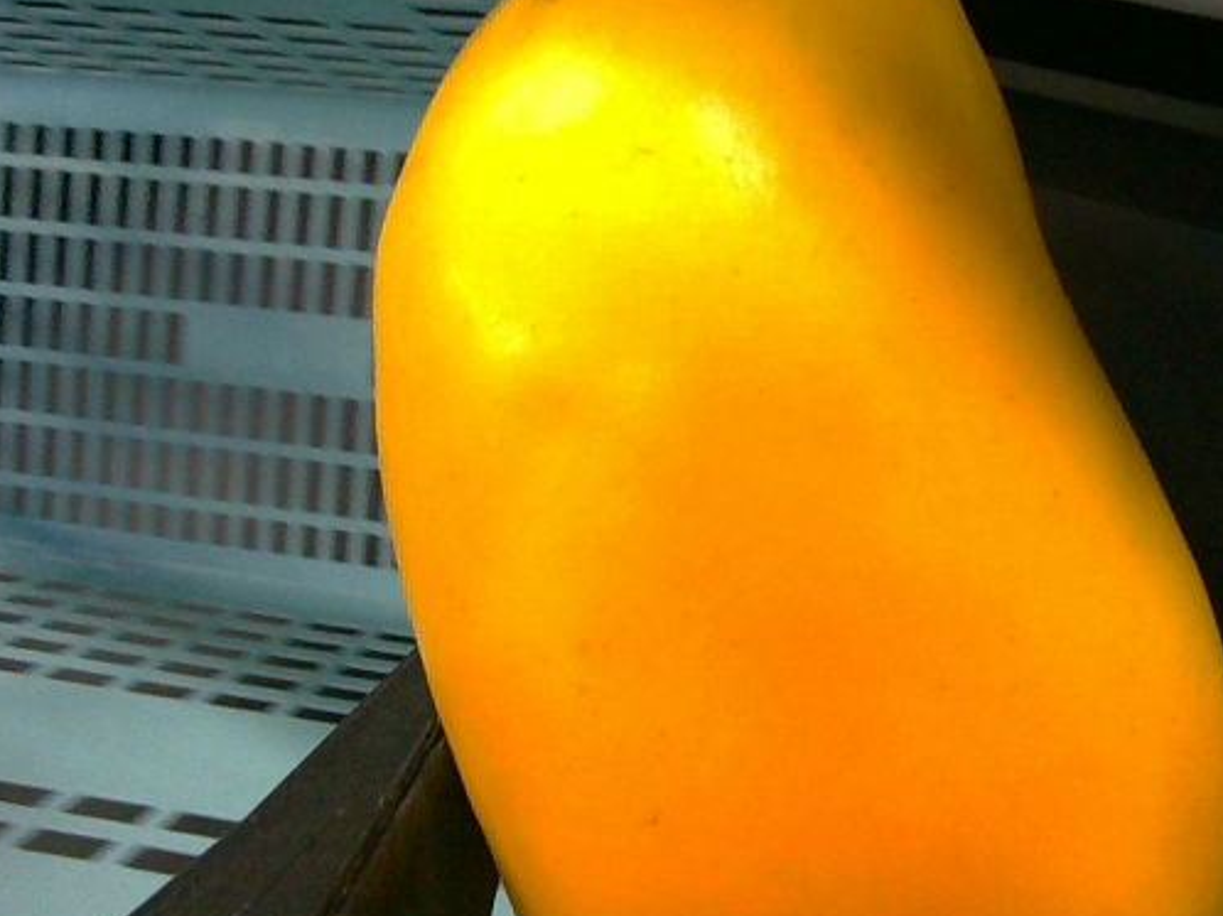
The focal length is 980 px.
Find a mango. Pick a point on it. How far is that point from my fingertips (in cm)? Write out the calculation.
Where the fingertips would meet: pixel (797, 595), depth ≈ 10.0 cm
Mango: pixel (794, 462), depth ≈ 6.2 cm
Forward = object depth - fingertip depth = 6.2 - 10.0 = -3.8 cm
Right of the fingertips ≈ -0.3 cm
Down from the fingertips ≈ -1.7 cm
Distance = sqrt(forward^2 + right^2 + down^2) = sqrt((-3.8)^2 + (-0.3)^2 + (-1.7)^2) = 4.2 cm
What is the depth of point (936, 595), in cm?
6.2
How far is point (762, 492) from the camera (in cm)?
6.2
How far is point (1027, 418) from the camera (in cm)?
6.3
